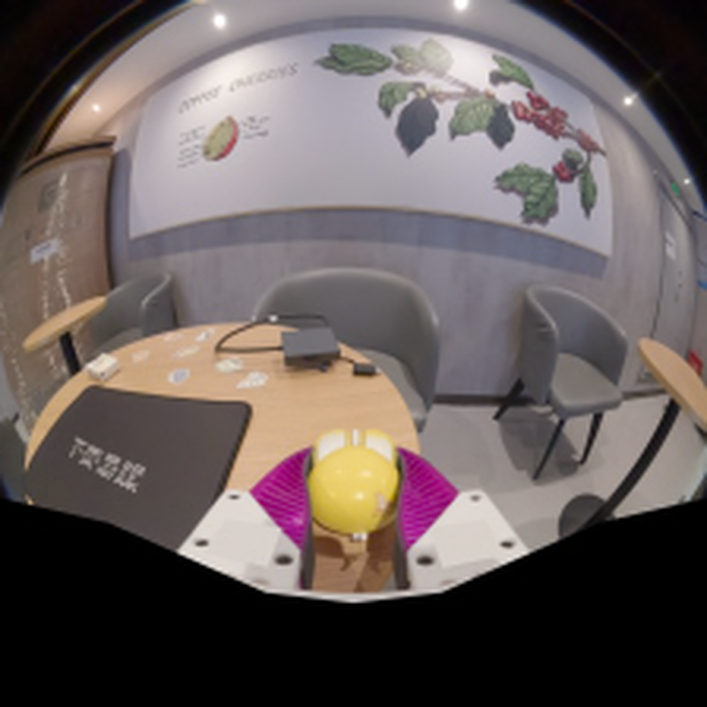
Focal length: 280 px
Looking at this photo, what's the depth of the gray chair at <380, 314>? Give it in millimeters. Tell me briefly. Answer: 1099 mm or so.
